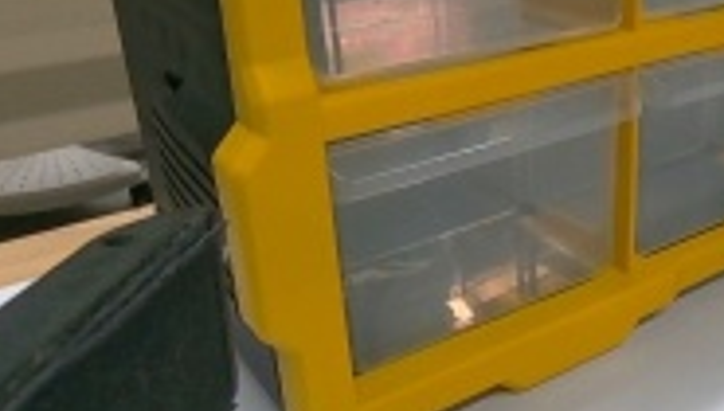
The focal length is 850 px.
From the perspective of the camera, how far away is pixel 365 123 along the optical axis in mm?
238

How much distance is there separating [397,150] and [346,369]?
6.7cm

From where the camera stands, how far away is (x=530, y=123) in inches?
10.39

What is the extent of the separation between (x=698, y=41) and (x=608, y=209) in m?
0.070

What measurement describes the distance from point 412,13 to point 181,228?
0.163m

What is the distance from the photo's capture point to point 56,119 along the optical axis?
1276 mm

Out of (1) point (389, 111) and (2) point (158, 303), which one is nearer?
(2) point (158, 303)

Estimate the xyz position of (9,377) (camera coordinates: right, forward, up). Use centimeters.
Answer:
(-2.5, 6.8, -1.2)

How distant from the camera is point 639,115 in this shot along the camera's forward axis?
0.283 metres

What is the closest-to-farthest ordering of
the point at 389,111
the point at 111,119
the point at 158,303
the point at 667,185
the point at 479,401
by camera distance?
the point at 158,303 → the point at 389,111 → the point at 479,401 → the point at 667,185 → the point at 111,119

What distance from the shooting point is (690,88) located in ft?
0.959

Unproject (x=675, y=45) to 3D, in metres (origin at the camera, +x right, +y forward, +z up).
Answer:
(0.110, 0.285, 0.057)

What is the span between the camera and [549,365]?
30.0 centimetres

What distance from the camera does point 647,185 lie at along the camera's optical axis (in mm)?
317

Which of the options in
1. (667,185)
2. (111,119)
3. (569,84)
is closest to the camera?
(569,84)

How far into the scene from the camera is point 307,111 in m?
0.225

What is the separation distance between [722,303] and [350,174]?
0.185 m

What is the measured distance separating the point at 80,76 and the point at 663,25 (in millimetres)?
1103

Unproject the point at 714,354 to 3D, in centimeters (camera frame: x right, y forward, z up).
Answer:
(13.3, 30.5, -5.7)

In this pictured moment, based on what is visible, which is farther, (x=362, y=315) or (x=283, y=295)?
(x=362, y=315)

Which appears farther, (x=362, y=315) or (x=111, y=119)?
(x=111, y=119)

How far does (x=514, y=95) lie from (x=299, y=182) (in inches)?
2.91

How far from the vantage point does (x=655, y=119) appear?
1.009 ft
